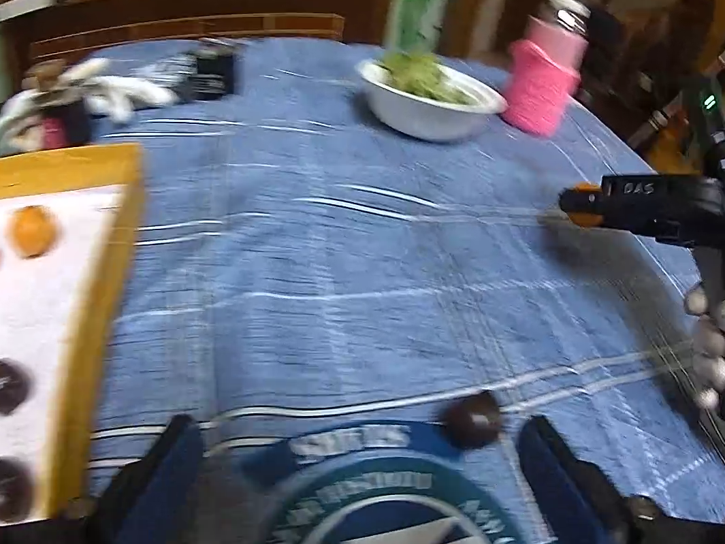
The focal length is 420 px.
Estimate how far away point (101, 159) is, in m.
0.240
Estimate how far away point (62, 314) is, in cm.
18.9
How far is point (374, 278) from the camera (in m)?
0.247
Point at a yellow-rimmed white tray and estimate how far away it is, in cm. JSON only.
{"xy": [42, 314], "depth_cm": 18.6}
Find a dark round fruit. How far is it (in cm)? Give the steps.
Pixel: (473, 419)
Endpoints: (445, 434), (500, 411)
Size in pixels = sqrt((500 - 445)^2 + (434 - 411)^2) = 60 px
Actual size ≈ 2.7 cm
Depth = focal length * actual size / size in pixels = 420 * 2.7 / 60 = 18.9 cm
